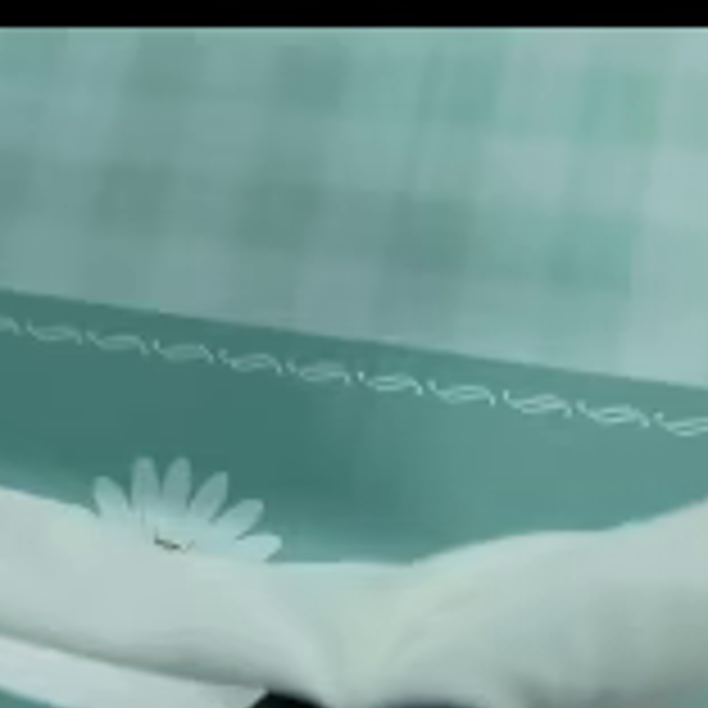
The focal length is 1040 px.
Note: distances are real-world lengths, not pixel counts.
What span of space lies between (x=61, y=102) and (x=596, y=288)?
0.318 metres

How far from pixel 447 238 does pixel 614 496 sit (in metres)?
0.159

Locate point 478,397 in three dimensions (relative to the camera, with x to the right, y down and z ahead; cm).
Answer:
(6.2, 2.1, 51.6)

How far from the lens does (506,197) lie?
1.811ft

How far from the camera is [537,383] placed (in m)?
0.515

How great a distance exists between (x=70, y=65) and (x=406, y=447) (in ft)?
0.981

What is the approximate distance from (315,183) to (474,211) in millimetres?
87

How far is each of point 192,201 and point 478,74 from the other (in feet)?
0.554

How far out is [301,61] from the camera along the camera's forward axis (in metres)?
0.599

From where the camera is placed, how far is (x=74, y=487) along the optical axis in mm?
528

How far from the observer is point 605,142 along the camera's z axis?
0.555 metres

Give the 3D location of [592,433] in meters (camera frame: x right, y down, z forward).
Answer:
(0.115, 0.038, 0.503)

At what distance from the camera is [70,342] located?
557 millimetres

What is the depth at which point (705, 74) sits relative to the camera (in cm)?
56.2

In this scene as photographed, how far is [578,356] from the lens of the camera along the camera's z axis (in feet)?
1.696

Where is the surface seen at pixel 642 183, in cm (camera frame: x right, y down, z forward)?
(14.7, -8.6, 54.3)

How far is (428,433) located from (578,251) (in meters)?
0.121

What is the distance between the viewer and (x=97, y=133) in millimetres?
597
